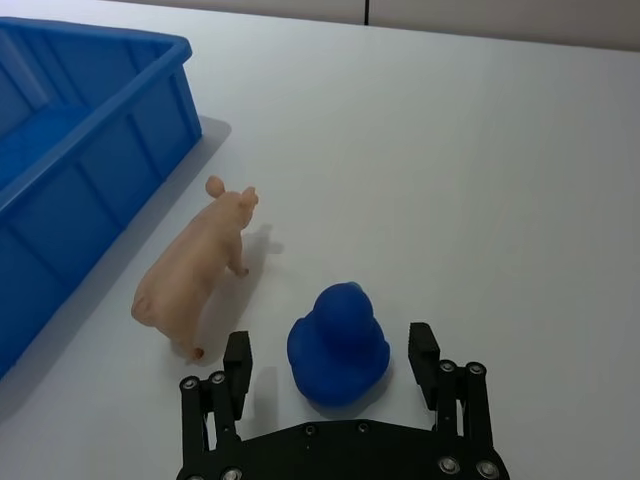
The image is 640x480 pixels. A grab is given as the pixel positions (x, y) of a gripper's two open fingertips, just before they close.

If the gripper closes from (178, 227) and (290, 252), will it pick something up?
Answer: Yes

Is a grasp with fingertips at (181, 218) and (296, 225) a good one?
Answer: Yes

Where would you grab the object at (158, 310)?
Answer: [[126, 297], [263, 300]]

